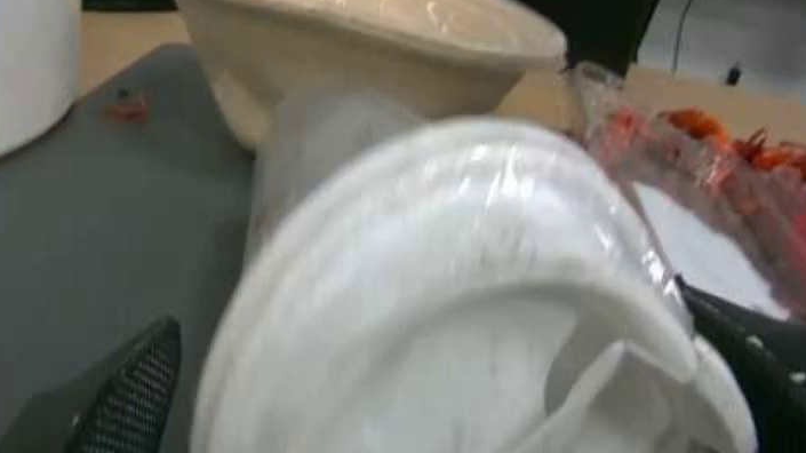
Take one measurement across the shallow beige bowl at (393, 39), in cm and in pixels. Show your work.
True size ≈ 18.0 cm
Opposite edges: (194, 43), (564, 36)
Size in the image = √((564 − 194)² + (43 − 36)²) = 370 px
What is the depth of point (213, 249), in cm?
22.2
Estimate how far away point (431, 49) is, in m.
0.221
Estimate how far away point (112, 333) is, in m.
0.181
